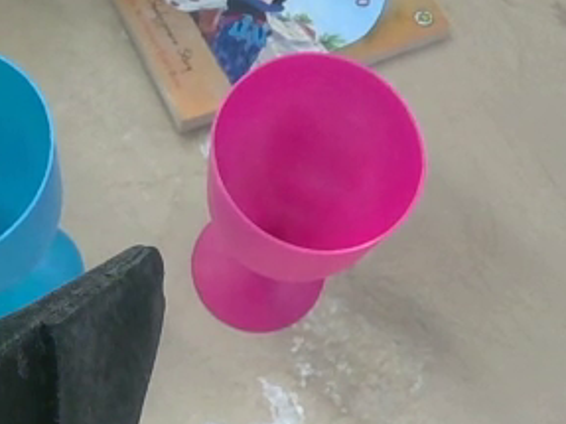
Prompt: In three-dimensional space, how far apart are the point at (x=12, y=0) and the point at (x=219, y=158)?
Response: 9.3 inches

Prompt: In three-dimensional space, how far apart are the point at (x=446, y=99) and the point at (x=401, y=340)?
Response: 6.5 inches

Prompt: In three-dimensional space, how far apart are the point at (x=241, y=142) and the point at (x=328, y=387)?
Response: 6.5 inches

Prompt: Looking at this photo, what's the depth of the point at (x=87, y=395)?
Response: 4.7 inches

